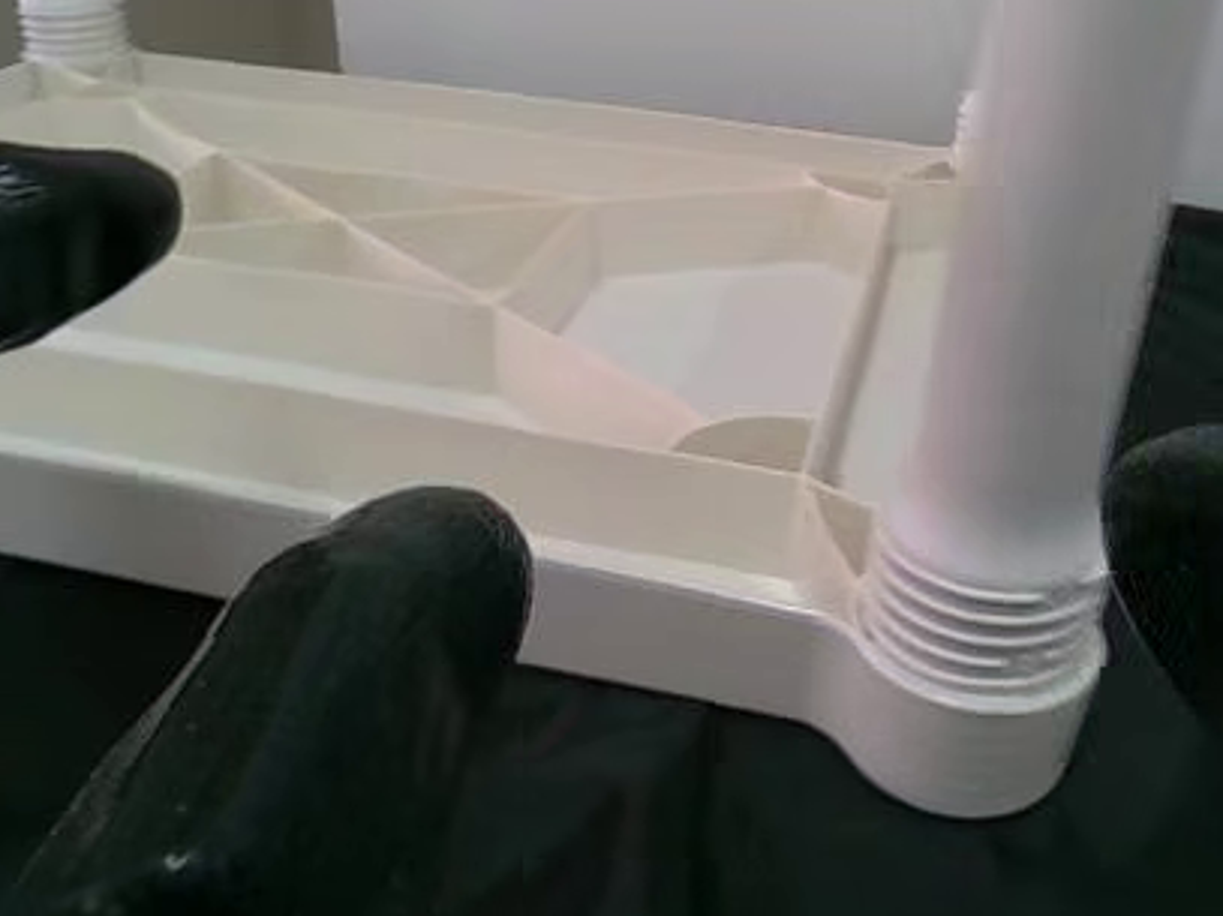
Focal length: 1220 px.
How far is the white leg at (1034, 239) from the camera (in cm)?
17.5
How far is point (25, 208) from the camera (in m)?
0.145
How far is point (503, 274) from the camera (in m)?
0.373
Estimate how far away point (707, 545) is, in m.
0.222
